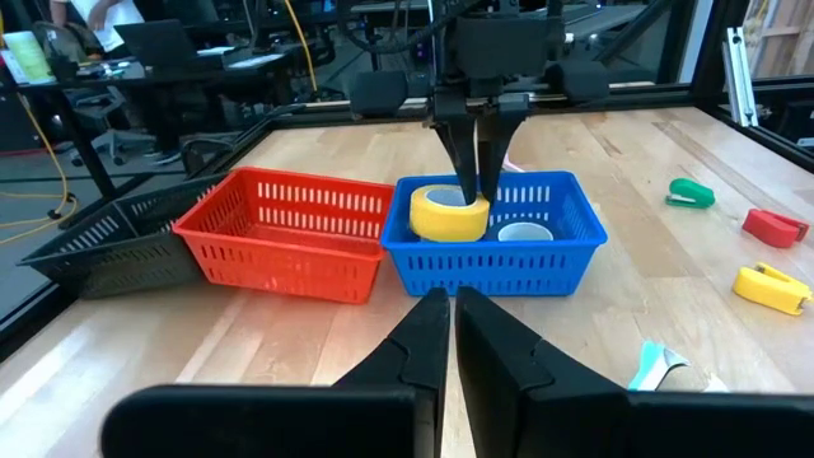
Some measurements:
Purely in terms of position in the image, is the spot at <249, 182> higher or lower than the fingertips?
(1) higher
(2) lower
(1)
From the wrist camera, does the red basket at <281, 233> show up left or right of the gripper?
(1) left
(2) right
(1)
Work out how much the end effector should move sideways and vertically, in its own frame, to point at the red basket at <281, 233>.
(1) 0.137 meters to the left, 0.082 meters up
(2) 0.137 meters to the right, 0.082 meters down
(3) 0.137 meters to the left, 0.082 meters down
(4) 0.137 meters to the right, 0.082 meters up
(3)
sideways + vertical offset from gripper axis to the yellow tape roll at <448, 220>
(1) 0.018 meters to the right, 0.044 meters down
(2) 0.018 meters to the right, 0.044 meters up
(1)
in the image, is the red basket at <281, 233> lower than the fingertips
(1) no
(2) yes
(1)
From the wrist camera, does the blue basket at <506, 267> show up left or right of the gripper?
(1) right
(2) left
(1)
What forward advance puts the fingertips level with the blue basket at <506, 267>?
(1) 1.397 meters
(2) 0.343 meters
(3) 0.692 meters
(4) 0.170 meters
(4)
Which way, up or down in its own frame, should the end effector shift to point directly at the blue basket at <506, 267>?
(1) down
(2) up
(1)
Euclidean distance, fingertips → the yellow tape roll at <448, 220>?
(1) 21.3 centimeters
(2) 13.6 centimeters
(1)
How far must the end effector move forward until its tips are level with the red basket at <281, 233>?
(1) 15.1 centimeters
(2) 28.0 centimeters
(2)
